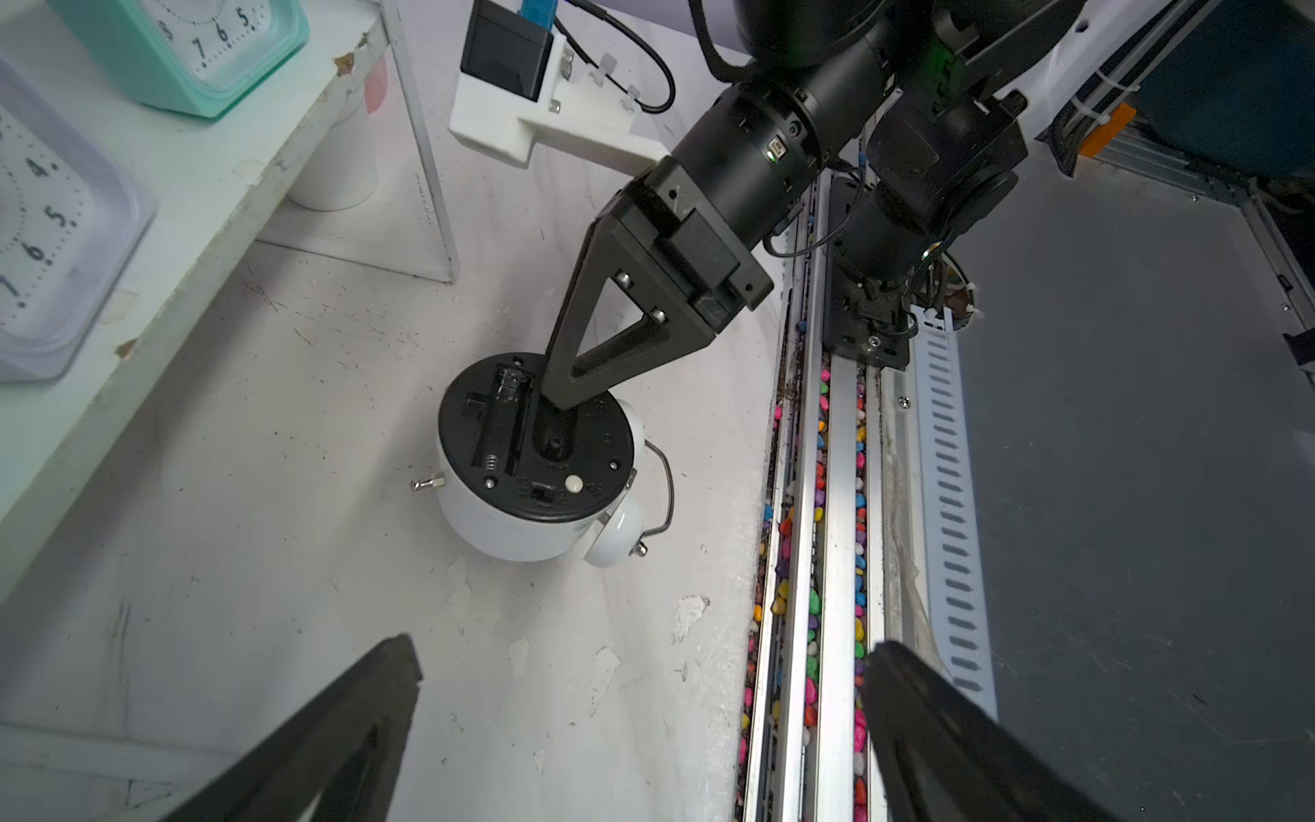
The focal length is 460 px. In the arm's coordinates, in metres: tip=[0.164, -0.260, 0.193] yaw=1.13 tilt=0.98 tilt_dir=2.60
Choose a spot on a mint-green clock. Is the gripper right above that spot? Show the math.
Mint-green clock: at (185, 55)
Where the gripper would land: (600, 675)
Offset right in the picture ≈ -0.151 m
Offset up in the picture ≈ 0.162 m
Picture right, in the arm's axes = (cos(yaw), sin(yaw)) = (cos(1.13), sin(1.13)) = (0.427, 0.904)
Picture up, in the arm's axes = (-sin(yaw), cos(yaw)) = (-0.904, 0.427)
Move = offset right × picture right + offset up × picture up = -0.151 × (0.427, 0.904) + 0.162 × (-0.904, 0.427) = (-0.211, -0.067) m
Goal = tip + move = (0.164, -0.260) + (-0.211, -0.067) = (-0.047, -0.327) m
Length of the move = √((-0.211)² + (-0.067)²) = 0.221 m
Lined up (within 0.02 m)? 0.221 ≥ 0.02, so no
